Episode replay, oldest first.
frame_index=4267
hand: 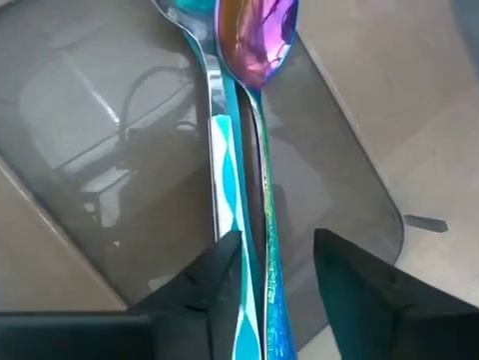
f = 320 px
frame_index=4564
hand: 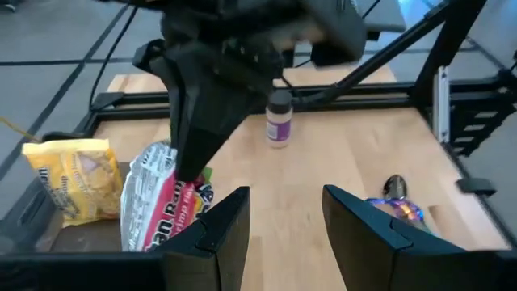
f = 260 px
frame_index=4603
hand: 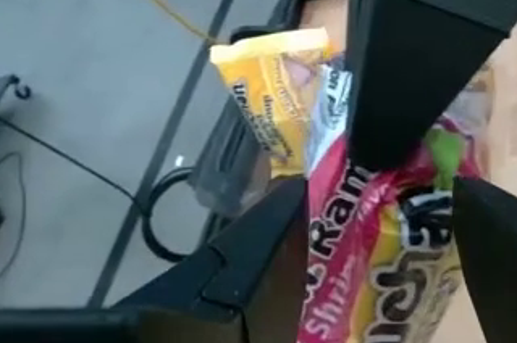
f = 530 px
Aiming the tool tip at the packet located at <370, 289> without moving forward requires 0.001 meters to the left and 0.020 meters down.
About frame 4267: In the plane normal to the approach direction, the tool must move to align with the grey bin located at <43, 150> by 0.083 meters to the left and 0.027 meters up.
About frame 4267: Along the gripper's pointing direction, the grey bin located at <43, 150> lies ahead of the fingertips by 0.015 meters.
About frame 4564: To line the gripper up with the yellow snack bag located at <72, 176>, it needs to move 0.278 meters to the left.
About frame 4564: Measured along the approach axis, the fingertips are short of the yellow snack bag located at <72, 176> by 0.234 meters.
